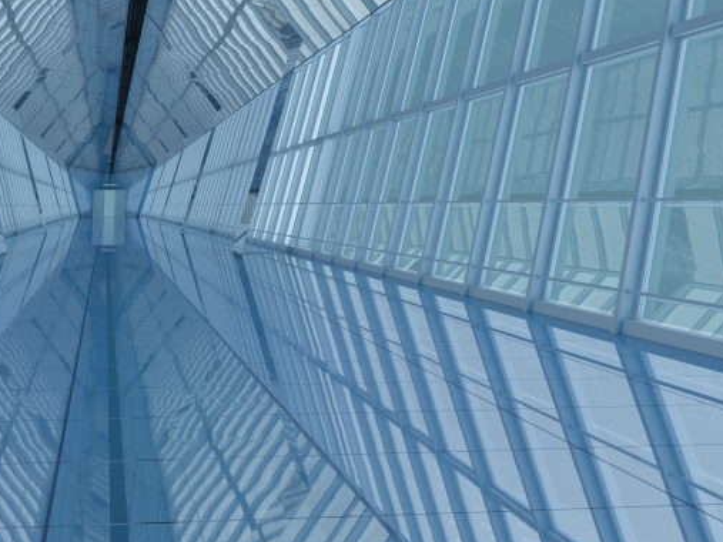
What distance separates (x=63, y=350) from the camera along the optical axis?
8.70 m

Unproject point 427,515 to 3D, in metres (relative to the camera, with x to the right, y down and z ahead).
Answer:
(0.19, 0.69, 4.31)

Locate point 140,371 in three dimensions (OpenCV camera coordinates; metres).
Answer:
(-1.28, 0.55, 7.64)

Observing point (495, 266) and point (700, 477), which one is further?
point (495, 266)

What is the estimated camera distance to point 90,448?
5.32m

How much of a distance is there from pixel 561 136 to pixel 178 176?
52.8 metres

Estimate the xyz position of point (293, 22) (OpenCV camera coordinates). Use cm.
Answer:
(-119, -430, 2240)

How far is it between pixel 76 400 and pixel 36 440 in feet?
3.51

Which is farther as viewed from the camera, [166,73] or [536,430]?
[166,73]

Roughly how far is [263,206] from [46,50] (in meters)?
5.46

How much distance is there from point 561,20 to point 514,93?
750 inches

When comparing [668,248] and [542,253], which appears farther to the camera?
[668,248]

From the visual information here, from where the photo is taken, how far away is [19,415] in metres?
6.07

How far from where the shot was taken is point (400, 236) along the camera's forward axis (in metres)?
17.8

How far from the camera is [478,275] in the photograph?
1389 cm

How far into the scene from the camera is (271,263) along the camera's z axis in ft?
70.1

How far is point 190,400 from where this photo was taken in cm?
658

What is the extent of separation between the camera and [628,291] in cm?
995

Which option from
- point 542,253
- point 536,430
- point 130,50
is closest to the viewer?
point 536,430

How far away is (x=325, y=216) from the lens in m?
23.7

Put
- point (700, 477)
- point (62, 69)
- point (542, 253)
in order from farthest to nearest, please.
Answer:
1. point (62, 69)
2. point (542, 253)
3. point (700, 477)

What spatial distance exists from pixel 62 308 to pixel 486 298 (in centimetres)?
420

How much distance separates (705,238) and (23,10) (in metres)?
20.5
